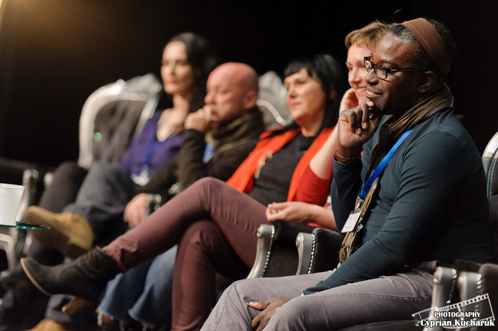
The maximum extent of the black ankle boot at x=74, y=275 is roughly 0.25 m.
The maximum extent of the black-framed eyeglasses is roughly 0.13 m.
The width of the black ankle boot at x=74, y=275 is 0.09 m.
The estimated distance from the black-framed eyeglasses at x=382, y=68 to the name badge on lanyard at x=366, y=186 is 0.28 m.
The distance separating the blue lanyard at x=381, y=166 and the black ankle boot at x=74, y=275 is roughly 0.89 m.
